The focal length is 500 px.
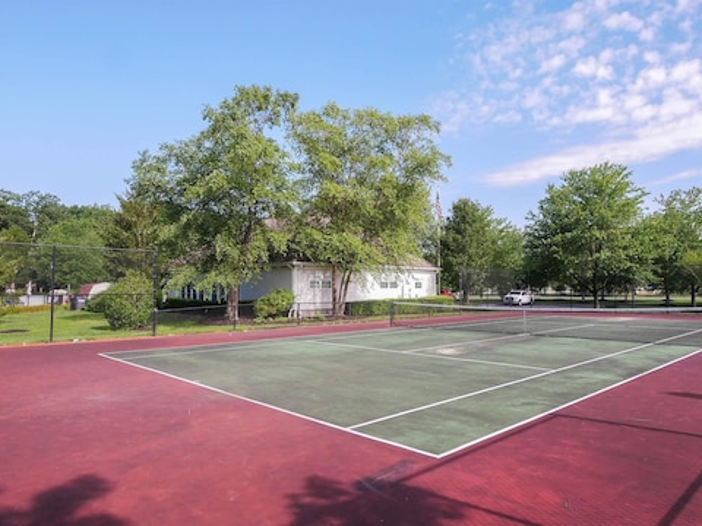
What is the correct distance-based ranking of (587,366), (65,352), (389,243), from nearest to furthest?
(587,366) → (65,352) → (389,243)

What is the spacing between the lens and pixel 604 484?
16.8ft

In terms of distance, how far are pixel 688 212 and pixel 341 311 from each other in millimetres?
36787

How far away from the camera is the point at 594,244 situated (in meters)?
38.9

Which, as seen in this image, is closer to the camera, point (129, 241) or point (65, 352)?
point (65, 352)

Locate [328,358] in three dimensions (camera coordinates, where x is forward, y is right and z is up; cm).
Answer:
(1453, -63, -276)

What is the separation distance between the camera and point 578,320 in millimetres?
28107

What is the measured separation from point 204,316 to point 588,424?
92.7 feet

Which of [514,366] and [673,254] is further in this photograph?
[673,254]

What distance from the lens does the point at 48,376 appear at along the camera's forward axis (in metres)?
12.0

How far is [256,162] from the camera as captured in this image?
26.7m

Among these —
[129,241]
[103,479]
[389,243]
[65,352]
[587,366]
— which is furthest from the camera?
[129,241]

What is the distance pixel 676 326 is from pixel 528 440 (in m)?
22.1

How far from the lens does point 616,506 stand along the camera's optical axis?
4.61 m

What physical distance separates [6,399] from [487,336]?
15.5m

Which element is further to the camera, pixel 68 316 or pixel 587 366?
pixel 68 316

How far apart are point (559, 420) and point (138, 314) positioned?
20.4m

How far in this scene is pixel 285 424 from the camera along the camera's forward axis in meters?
7.70

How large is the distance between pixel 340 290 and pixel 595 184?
23.6 m

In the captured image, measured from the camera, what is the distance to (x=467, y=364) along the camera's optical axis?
1298 centimetres

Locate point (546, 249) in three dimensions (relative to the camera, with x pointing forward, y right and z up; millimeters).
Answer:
(41930, 16747, 1196)

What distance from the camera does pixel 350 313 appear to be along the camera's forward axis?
32821 millimetres

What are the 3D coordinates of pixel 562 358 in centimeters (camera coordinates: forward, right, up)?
(1371, 594, -269)
